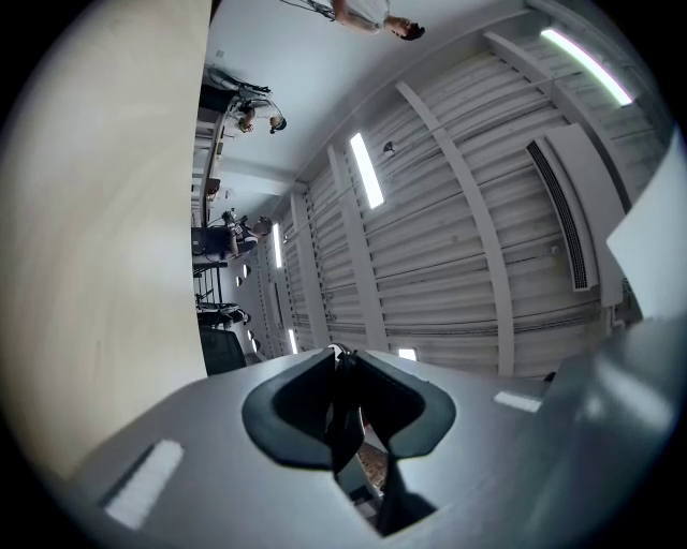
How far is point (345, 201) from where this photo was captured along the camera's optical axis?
8.796ft

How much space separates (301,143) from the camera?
8.899 feet

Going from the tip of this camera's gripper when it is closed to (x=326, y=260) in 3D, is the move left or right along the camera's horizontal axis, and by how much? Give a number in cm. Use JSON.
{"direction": "left", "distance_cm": 33.2}

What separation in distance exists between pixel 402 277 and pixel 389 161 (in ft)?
6.116

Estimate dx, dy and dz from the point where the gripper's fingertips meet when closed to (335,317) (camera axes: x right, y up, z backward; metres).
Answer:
(-0.140, -0.989, -3.364)

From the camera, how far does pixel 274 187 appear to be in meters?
3.515

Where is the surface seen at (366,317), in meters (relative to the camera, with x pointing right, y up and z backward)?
(0.391, -0.737, -2.443)

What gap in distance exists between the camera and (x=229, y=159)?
252.4cm

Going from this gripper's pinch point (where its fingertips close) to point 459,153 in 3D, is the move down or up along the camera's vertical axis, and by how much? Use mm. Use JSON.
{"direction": "up", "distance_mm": 1370}

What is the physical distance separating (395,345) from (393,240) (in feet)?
5.458

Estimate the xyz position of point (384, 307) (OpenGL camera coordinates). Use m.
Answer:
(0.698, -0.588, -2.515)

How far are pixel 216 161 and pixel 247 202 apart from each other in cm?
244.7

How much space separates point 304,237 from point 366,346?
2825 mm

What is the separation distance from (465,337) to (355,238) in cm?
211.5

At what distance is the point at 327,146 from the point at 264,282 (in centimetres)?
427.1

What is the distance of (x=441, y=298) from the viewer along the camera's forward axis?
185.7 centimetres

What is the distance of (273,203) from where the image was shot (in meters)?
4.400

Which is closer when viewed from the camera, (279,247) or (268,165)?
(268,165)

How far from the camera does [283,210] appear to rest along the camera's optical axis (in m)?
4.729

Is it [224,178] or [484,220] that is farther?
[224,178]

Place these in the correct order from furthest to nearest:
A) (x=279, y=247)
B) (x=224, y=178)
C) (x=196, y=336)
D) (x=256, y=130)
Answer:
(x=279, y=247), (x=224, y=178), (x=256, y=130), (x=196, y=336)

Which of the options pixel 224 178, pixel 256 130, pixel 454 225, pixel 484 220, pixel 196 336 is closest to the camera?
pixel 196 336

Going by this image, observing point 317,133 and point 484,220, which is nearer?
point 484,220

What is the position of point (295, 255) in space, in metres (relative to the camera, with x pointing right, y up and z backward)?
(-1.322, 0.437, -4.568)

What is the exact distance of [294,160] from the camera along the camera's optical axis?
3139mm

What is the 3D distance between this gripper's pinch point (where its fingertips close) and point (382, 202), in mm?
1893

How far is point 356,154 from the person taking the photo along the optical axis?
76.94 inches
